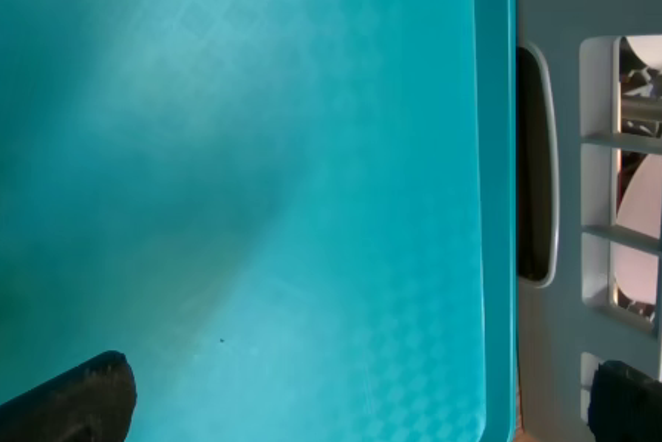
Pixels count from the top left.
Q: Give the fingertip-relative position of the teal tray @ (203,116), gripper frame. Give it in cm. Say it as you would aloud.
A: Left: seven centimetres, up: two centimetres and forward: thirteen centimetres.
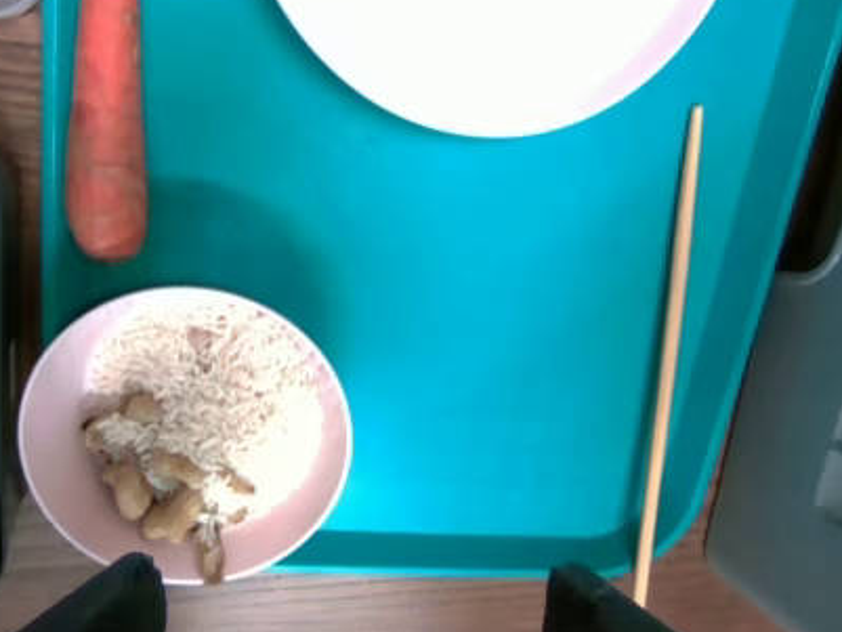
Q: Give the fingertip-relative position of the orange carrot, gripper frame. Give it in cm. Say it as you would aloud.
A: Left: nine centimetres, up: three centimetres and forward: seventeen centimetres.
